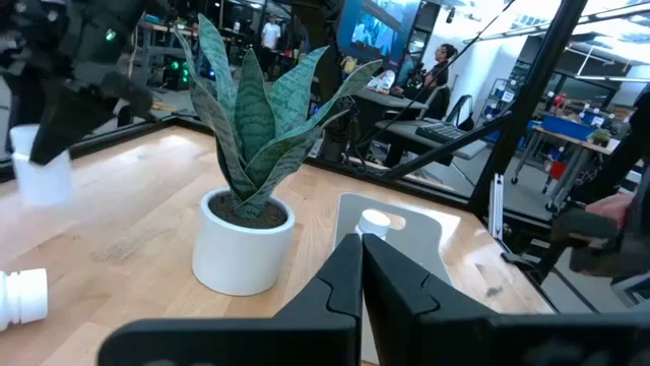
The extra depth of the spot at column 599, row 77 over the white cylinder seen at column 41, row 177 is 3863 millimetres.
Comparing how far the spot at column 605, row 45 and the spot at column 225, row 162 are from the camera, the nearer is the spot at column 225, row 162.
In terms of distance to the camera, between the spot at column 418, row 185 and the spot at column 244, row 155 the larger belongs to the spot at column 418, row 185.
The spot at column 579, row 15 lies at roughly 617 millimetres from the camera.
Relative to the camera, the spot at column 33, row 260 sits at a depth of 287 millimetres.
